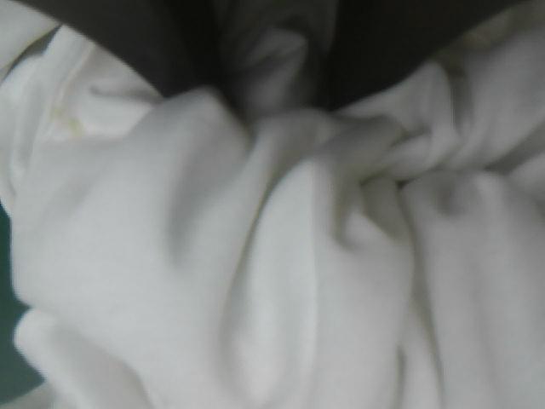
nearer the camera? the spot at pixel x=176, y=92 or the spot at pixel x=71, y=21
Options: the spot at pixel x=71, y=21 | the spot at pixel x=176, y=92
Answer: the spot at pixel x=71, y=21
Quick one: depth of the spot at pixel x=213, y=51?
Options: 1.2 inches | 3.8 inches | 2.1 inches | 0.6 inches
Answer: 3.8 inches
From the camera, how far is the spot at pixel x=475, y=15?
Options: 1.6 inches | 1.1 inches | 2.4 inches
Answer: 2.4 inches
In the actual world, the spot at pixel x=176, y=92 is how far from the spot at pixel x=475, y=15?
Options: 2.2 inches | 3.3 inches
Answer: 2.2 inches
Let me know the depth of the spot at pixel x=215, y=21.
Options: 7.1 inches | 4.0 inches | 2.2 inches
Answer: 4.0 inches
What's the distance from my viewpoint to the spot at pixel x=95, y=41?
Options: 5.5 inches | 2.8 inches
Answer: 2.8 inches
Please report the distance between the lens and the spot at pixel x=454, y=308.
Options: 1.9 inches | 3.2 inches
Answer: 3.2 inches
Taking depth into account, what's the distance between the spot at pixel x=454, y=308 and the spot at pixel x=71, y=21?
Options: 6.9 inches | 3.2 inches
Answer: 3.2 inches
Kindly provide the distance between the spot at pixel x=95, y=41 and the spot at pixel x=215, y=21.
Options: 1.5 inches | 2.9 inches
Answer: 1.5 inches
